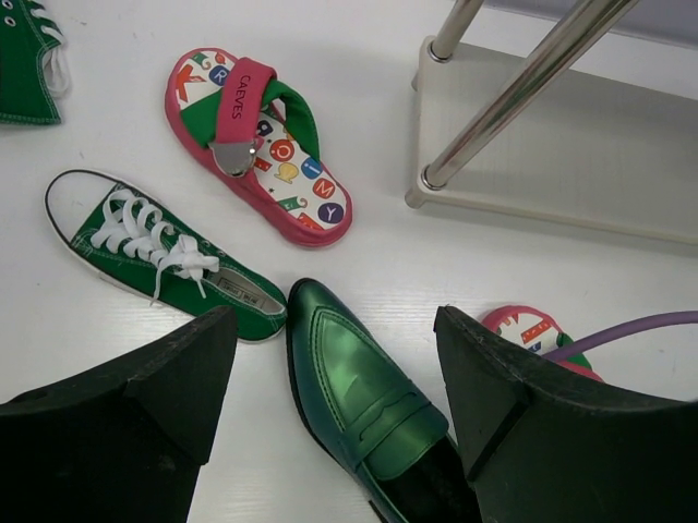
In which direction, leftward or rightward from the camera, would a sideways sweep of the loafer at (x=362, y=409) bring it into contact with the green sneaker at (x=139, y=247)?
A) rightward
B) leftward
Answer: B)
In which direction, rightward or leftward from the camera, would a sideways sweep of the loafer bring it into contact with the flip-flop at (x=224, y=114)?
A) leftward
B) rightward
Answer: A)
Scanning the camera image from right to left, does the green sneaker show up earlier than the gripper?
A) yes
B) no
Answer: B)
